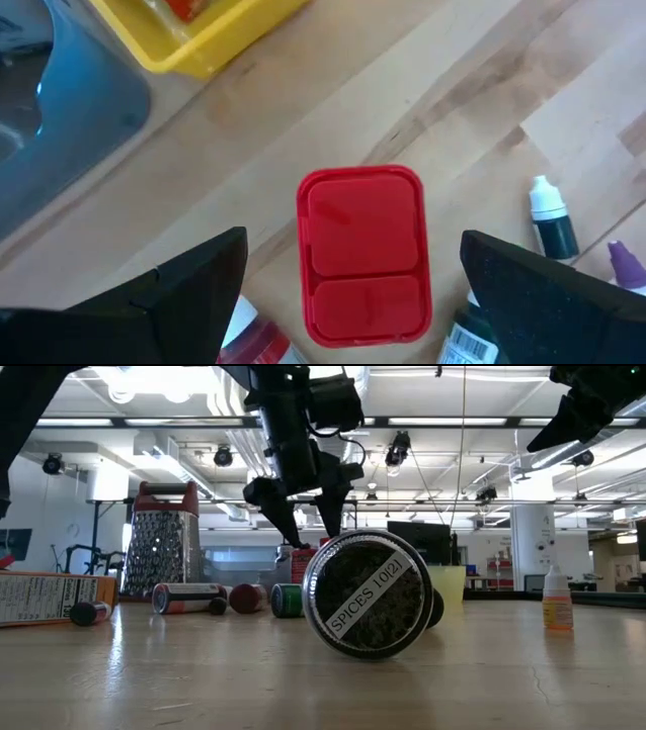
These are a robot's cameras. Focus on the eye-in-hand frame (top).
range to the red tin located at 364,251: 11.6 cm
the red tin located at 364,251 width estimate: 4.7 cm
